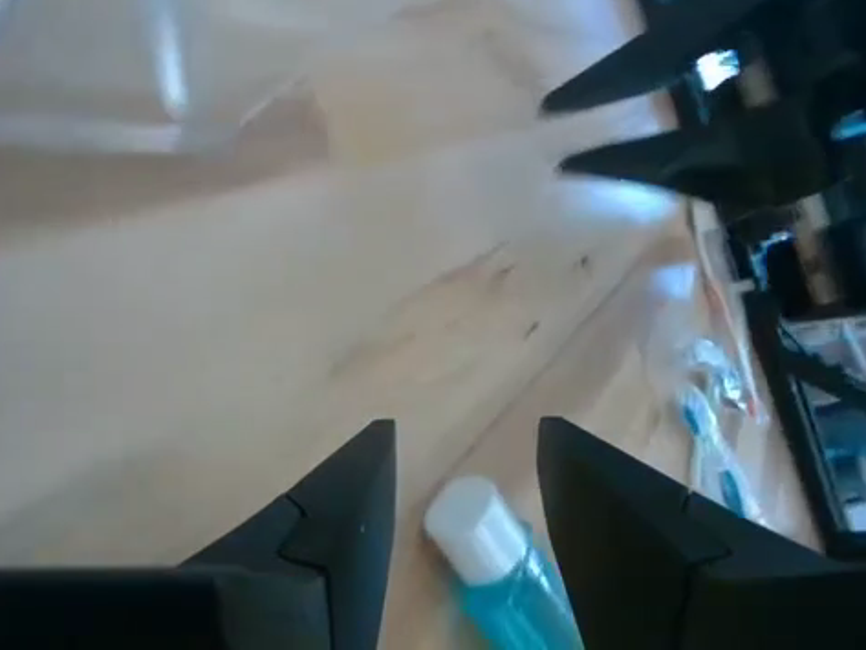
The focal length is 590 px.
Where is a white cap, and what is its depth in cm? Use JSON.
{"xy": [475, 528], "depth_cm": 16.3}
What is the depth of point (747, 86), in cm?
21.0
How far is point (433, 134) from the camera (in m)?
0.231
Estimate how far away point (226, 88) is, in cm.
15.8
